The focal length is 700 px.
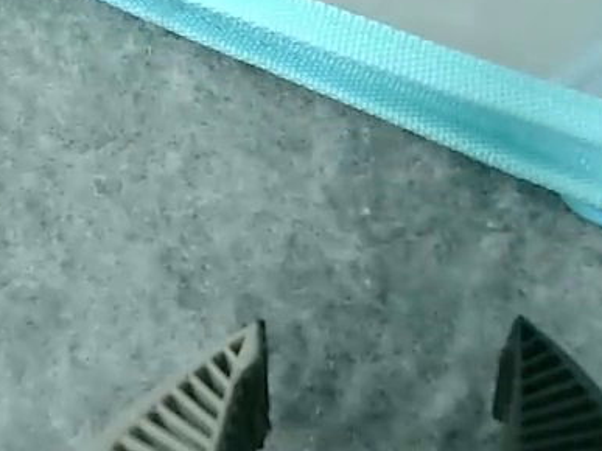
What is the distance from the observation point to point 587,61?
0.171 metres

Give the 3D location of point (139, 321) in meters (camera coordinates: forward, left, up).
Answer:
(0.167, 0.038, -0.023)

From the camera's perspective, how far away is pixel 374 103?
168 millimetres

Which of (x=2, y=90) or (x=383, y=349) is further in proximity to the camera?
(x=2, y=90)

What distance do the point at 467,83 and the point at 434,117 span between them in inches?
0.68

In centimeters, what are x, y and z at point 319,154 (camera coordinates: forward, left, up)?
(17.3, -0.5, 1.7)

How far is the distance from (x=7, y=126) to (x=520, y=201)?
0.130 m

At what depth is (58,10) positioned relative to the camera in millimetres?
195

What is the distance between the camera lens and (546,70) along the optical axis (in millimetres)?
171

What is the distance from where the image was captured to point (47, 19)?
19.4 centimetres

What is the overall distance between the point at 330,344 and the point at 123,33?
0.099 meters

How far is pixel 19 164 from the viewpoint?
0.182 meters

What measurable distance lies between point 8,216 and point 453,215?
0.356ft

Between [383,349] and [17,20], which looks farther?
[17,20]

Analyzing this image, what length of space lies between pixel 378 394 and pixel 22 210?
0.321 ft

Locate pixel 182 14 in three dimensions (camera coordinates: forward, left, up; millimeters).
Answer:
(182, 29, 53)

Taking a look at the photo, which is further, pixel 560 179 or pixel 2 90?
pixel 2 90

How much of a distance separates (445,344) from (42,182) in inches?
4.19

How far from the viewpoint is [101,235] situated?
174 mm

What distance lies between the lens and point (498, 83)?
144mm

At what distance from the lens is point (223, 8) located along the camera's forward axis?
16.2cm
